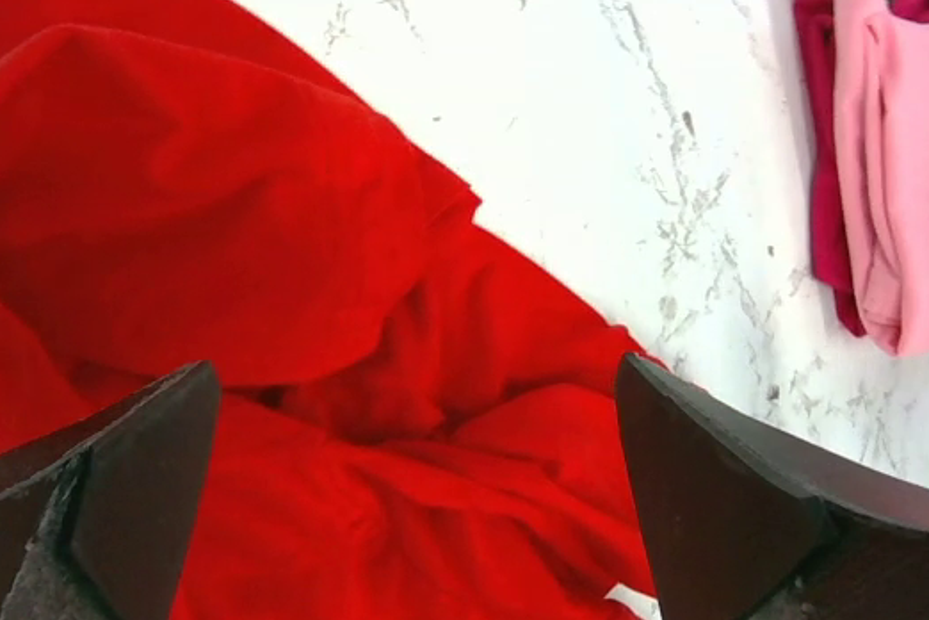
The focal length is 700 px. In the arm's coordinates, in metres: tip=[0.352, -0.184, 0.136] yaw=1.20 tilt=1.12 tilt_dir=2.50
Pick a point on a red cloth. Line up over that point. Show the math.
Red cloth: at (109, 186)
Where the gripper would land: (271, 392)
Offset right in the image ≈ -0.058 m
Offset up in the image ≈ 0.055 m
Image right, in the arm's axes = (cos(yaw), sin(yaw)) = (cos(1.20), sin(1.20)) = (0.362, 0.932)
Image up, in the arm's axes = (-sin(yaw), cos(yaw)) = (-0.932, 0.362)
Move = offset right · image right + offset up · image up = -0.058 · (0.362, 0.932) + 0.055 · (-0.932, 0.362) = (-0.072, -0.034) m
New position = tip + move = (0.352, -0.184) + (-0.072, -0.034) = (0.280, -0.218) m
Length of the move = √((-0.072)² + (-0.034)²) = 0.080 m
Already lined up (within 0.02 m)? 0.080 ≥ 0.02, so no
